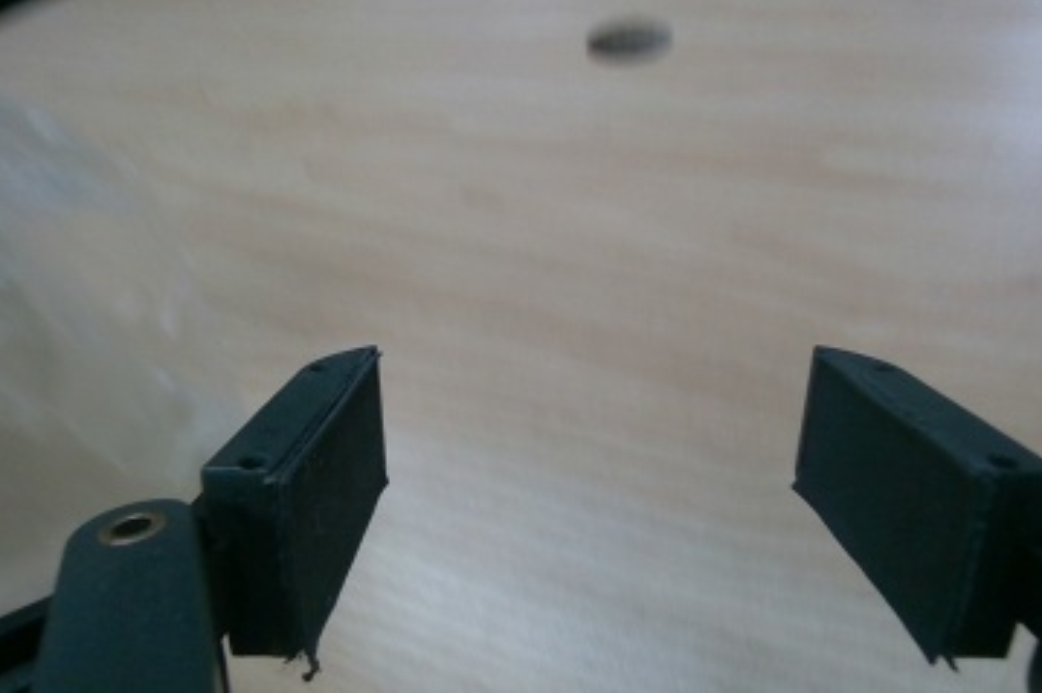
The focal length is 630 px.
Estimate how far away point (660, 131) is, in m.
0.29
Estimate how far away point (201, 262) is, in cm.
26.8
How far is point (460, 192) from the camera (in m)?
0.28
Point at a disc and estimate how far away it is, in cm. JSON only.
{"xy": [628, 39], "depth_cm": 35.3}
